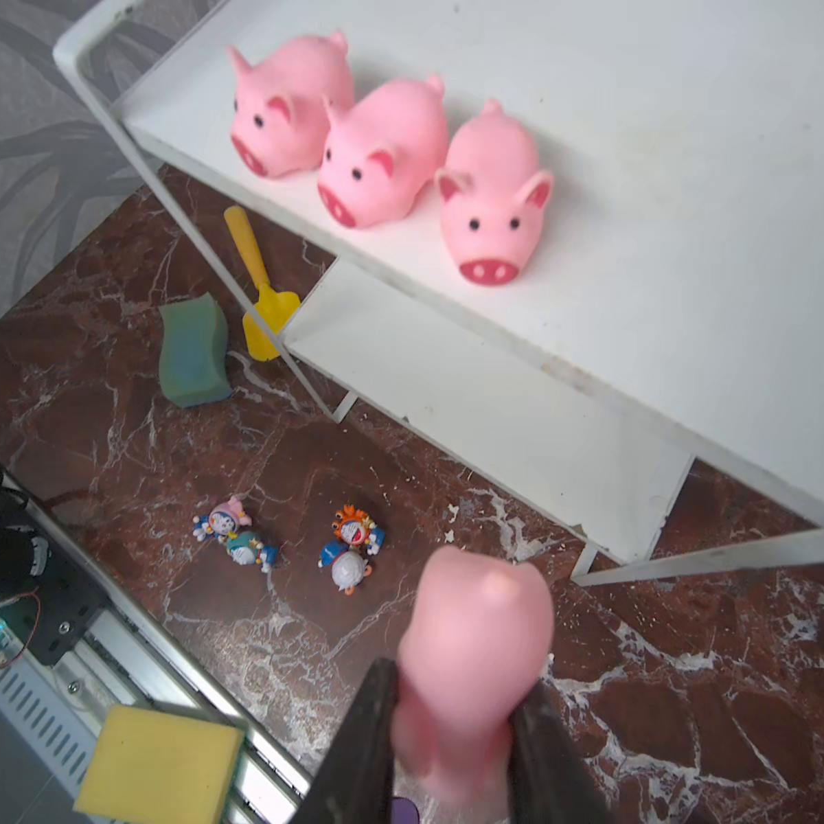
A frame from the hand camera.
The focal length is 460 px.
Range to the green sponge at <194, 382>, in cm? 48.6 cm
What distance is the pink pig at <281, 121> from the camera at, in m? 0.147 m
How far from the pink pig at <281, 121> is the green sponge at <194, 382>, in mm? 403 mm
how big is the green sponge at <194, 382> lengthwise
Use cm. 11.4 cm
